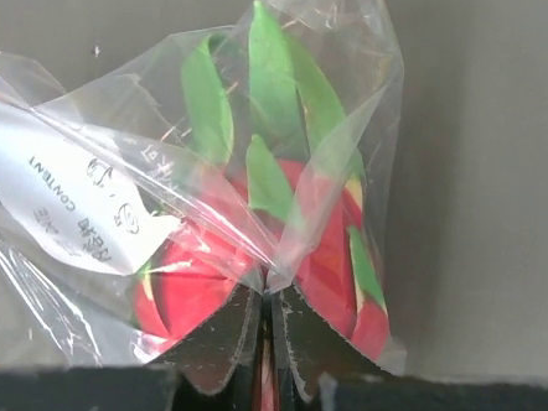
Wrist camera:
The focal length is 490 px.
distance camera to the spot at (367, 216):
0.22m
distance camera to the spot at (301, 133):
0.18m
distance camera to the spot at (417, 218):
0.22m
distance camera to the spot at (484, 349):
0.20m
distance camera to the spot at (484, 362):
0.20m
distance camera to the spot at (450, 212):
0.21m
